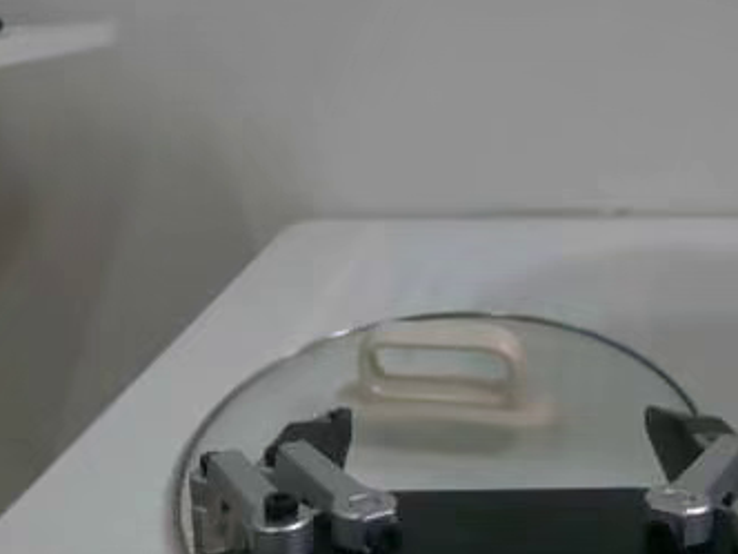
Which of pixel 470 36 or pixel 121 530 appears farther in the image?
pixel 470 36

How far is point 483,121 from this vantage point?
688 mm

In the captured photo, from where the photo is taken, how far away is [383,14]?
67.5 cm

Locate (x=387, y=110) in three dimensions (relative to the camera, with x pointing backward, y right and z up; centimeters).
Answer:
(-71.0, 2.0, 16.2)

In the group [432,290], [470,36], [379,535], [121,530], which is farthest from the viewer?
[470,36]

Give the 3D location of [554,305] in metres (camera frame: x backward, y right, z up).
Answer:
(-0.535, 0.140, -0.022)

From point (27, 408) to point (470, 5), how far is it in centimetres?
74.7

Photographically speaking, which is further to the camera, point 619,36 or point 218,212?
point 218,212

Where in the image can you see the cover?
(439, 419)

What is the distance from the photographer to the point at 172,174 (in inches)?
31.56

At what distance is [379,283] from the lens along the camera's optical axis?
0.604 m

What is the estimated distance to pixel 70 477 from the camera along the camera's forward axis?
42.3cm

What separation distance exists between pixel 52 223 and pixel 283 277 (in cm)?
36.4

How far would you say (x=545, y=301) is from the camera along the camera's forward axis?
1.786 feet

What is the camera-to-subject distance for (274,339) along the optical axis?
1.771 feet

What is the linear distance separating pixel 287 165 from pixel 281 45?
0.391ft

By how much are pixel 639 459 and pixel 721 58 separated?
41.3cm

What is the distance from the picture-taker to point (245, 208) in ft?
2.604
